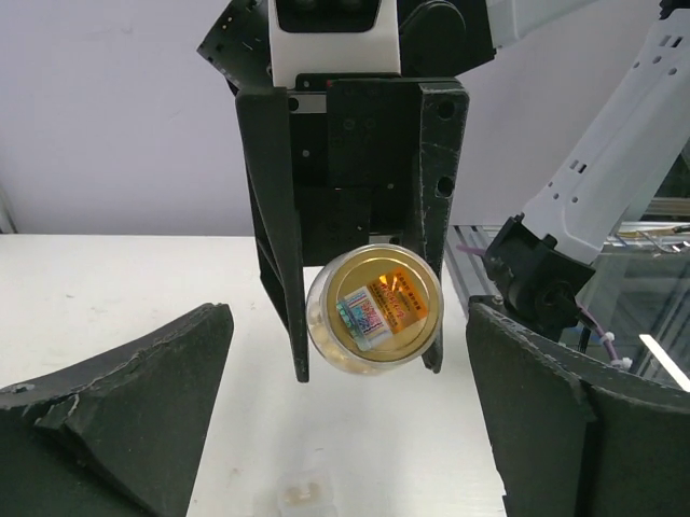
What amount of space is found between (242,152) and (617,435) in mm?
649

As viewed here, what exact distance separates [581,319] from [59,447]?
412mm

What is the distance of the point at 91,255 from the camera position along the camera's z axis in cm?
61.3

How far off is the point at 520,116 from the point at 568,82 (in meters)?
0.08

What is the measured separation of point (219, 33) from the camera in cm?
23.2

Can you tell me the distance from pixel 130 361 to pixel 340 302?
5.9 centimetres

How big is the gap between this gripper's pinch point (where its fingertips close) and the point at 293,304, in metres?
0.04

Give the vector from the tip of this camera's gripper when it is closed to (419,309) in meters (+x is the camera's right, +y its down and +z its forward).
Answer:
(0.023, -0.004, -0.019)

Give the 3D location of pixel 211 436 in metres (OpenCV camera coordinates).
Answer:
(-0.116, 0.152, 0.366)

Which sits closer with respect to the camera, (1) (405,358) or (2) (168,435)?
(2) (168,435)

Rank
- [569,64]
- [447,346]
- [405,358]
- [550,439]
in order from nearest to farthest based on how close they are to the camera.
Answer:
[550,439] → [405,358] → [447,346] → [569,64]

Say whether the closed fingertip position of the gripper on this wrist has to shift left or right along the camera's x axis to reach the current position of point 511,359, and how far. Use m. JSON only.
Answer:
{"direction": "right", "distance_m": 0.042}

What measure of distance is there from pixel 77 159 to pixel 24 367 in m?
0.36

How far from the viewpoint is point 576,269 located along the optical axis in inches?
14.19

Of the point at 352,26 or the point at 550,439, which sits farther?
the point at 352,26

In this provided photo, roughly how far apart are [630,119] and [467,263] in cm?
31.9

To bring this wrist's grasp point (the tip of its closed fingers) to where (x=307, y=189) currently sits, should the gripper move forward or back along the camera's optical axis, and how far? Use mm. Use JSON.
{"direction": "forward", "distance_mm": 60}

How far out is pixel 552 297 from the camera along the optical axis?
14.47 inches

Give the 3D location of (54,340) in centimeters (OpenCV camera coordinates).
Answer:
(-32.2, 8.6, 46.2)

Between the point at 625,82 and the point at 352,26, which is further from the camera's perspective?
the point at 625,82

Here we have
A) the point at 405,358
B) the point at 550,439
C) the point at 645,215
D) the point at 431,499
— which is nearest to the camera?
the point at 550,439

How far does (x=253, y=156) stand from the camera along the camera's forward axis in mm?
176

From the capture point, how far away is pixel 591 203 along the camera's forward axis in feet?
1.12

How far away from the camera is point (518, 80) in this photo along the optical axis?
60.2 centimetres

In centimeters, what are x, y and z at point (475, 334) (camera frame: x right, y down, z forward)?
(4.3, 2.3, 13.8)

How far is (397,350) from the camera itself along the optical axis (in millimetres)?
128

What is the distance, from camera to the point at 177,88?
60.0cm
